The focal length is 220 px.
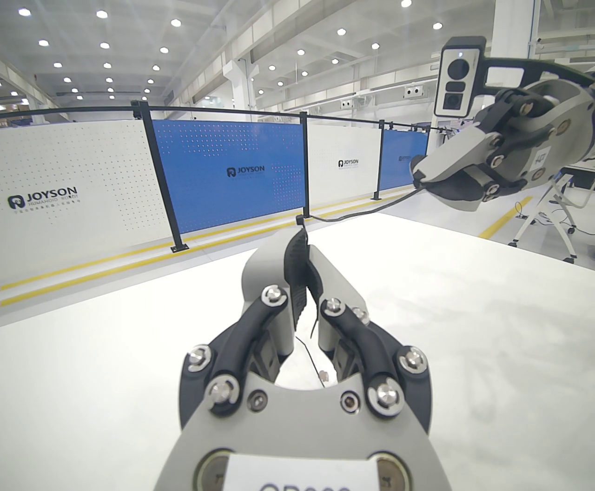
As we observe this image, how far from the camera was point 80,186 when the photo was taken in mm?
1424

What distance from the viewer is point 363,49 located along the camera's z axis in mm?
4506

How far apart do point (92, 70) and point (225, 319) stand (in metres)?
6.917

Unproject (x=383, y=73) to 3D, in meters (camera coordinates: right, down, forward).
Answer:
(1.810, -3.805, 4.735)

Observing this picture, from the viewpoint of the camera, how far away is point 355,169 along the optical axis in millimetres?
2987

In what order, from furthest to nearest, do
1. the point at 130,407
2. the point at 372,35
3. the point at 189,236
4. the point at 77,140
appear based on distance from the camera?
the point at 372,35, the point at 189,236, the point at 77,140, the point at 130,407

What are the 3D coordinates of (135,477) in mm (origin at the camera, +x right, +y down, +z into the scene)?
(-126, 176, 150)

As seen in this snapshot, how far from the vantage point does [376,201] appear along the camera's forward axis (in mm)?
3289

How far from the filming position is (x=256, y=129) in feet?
6.584

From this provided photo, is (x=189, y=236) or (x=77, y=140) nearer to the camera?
(x=77, y=140)

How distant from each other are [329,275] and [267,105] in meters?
6.772

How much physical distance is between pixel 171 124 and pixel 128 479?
79.49 inches

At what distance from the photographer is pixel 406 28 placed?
4.073 metres

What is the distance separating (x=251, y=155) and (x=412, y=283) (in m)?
2.016

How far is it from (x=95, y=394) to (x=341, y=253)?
0.438m

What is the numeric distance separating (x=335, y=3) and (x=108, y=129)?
4489 mm

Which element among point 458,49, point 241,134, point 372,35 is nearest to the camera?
point 458,49

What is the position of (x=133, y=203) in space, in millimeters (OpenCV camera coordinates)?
(-1287, -324, 1656)

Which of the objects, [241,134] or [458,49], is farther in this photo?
[241,134]

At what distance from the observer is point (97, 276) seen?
1.624 m

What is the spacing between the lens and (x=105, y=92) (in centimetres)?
506.2

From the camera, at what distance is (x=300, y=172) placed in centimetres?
243.6

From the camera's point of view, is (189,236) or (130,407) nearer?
(130,407)
